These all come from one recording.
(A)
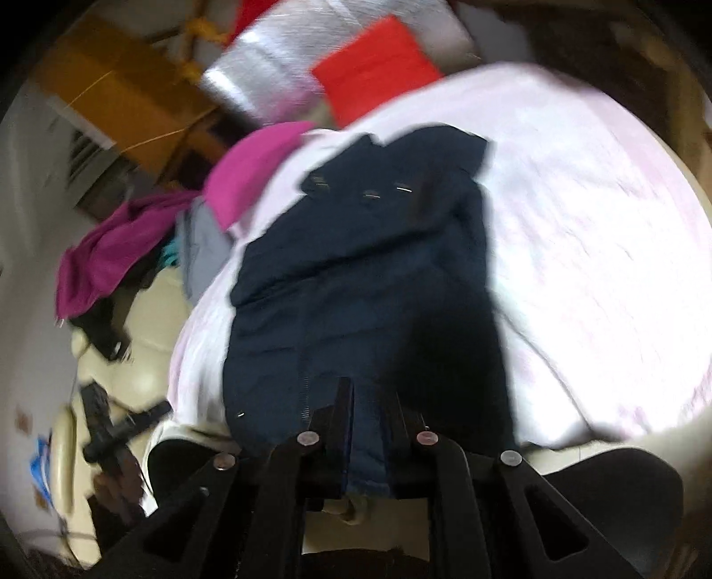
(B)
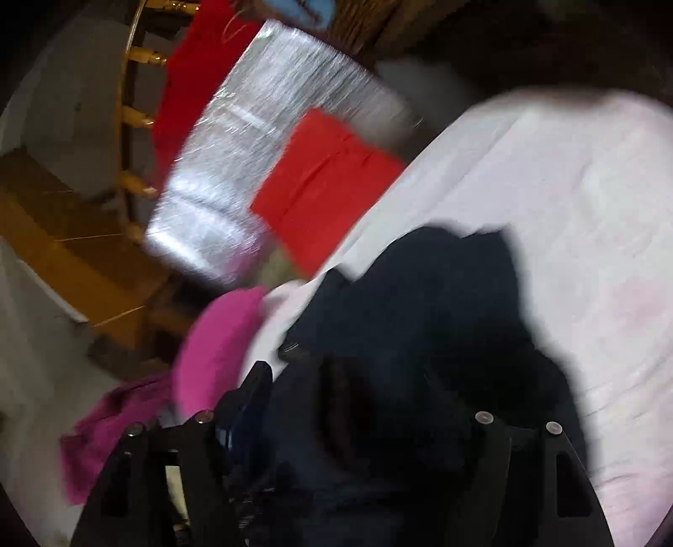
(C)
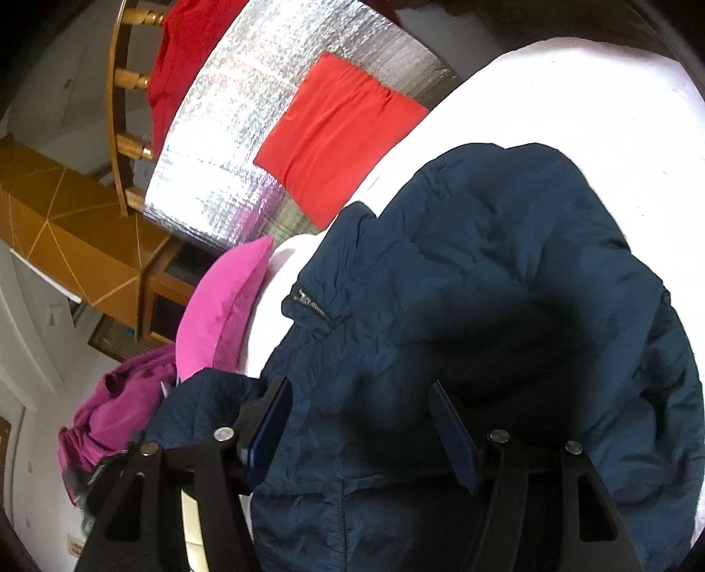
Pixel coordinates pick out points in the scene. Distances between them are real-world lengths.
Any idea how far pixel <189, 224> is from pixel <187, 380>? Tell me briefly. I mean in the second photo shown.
The estimated distance from pixel <187, 380> to pixel <189, 224> is 0.559 m.
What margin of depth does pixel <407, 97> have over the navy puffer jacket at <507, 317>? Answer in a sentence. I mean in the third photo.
Pixel <407, 97> is farther from the camera than the navy puffer jacket at <507, 317> by 0.361 m.
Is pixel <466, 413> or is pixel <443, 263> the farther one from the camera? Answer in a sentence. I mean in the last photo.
Between pixel <443, 263> and pixel <466, 413>, the one that lies farther from the camera is pixel <443, 263>.
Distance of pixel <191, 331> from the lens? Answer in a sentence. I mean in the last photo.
Seen from the camera, pixel <191, 331> lies at a depth of 0.499 m.
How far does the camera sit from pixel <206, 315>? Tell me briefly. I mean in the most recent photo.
Pixel <206, 315> lies at roughly 0.493 m from the camera.
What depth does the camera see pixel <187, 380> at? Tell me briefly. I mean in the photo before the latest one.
Pixel <187, 380> lies at roughly 0.513 m from the camera.
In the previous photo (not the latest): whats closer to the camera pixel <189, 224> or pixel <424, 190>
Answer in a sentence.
Between pixel <189, 224> and pixel <424, 190>, the lens is nearest to pixel <424, 190>.
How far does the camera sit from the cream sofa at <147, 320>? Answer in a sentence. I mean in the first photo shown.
The z-distance from the camera to the cream sofa at <147, 320> is 0.699 m.
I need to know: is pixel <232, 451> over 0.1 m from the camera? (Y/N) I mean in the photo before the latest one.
N.
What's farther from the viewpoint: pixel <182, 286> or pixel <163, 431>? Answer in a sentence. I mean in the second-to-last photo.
Comparing pixel <182, 286> with pixel <163, 431>, the object at greater depth is pixel <182, 286>.
